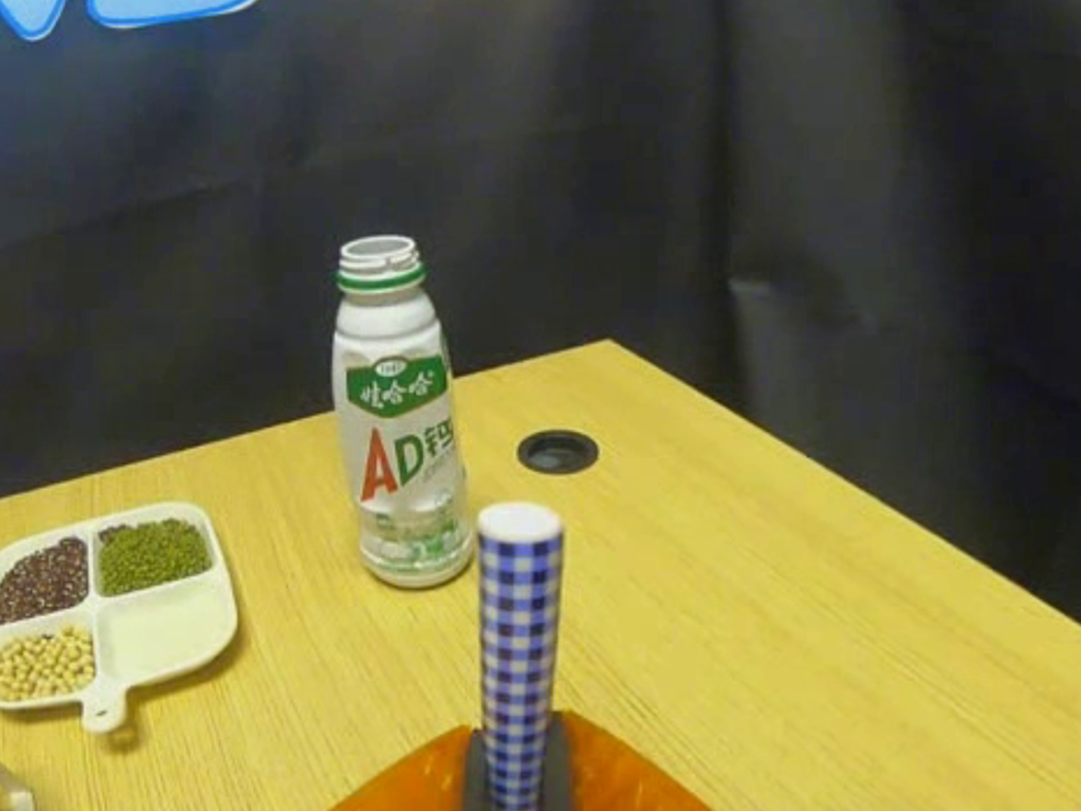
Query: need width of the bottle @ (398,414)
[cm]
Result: approx. 5.3 cm
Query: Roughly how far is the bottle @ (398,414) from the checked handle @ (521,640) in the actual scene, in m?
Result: approx. 0.246 m
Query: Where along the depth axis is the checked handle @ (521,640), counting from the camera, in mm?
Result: approx. 104 mm
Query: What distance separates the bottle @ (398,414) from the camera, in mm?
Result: approx. 339 mm
